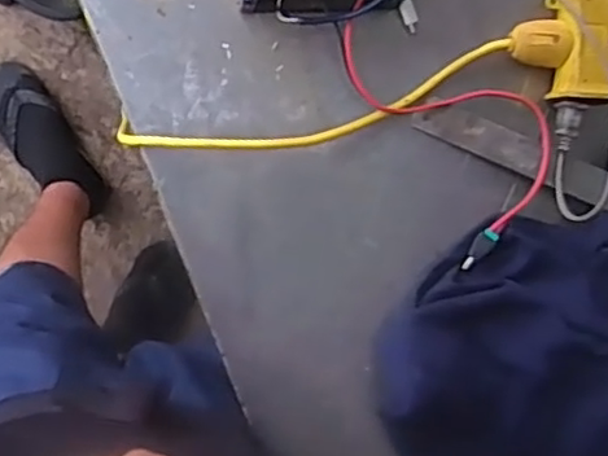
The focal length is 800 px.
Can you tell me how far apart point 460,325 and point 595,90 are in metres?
0.186

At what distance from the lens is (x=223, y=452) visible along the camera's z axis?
510mm

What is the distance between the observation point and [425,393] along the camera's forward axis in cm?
54.5

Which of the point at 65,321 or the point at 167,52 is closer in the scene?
the point at 167,52

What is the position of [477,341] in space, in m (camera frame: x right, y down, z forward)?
(0.122, 0.079, 0.564)

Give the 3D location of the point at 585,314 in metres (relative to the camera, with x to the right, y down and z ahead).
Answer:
(0.194, 0.059, 0.551)

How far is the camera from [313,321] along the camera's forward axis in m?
0.562

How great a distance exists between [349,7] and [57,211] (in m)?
0.655

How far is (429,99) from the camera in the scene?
1.859 feet

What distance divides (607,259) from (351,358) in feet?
0.627

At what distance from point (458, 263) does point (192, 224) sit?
0.190m

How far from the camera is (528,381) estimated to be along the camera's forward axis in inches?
21.99

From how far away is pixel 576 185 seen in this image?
550 mm

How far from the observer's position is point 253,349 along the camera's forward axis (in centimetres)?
56.2

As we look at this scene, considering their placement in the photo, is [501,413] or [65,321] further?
[65,321]

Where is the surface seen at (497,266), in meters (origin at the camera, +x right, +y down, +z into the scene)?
(0.137, 0.027, 0.566)

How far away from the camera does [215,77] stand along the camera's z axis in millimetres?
540

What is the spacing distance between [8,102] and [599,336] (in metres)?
0.978

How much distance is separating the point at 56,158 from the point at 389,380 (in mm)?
851

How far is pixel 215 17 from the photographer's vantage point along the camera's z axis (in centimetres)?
53.6
